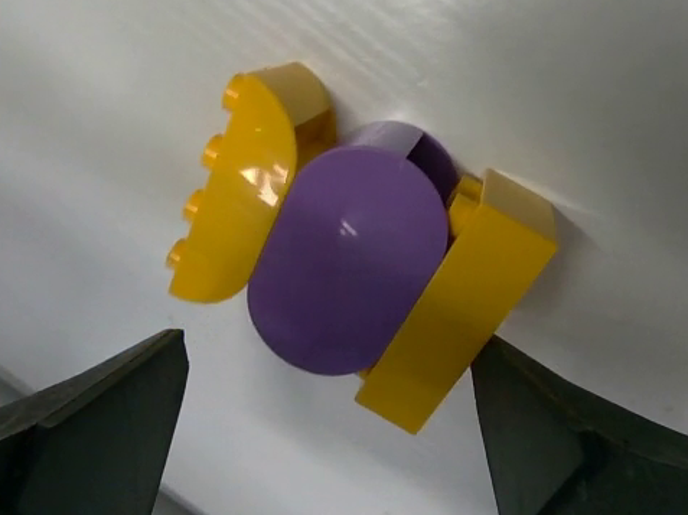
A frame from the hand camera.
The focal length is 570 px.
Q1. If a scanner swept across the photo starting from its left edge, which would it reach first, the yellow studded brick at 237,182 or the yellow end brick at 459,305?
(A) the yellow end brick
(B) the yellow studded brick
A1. B

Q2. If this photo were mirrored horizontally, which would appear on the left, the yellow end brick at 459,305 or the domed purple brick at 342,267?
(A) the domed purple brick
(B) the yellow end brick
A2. B

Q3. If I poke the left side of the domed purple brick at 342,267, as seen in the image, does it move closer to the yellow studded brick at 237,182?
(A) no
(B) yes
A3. A

